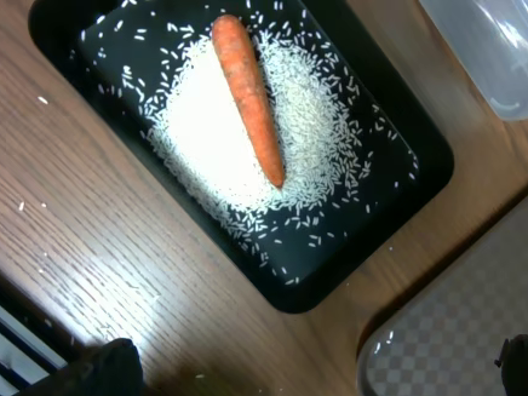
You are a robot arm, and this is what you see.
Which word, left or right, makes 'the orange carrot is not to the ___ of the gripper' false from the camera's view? left
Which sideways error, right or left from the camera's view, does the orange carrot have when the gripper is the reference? left
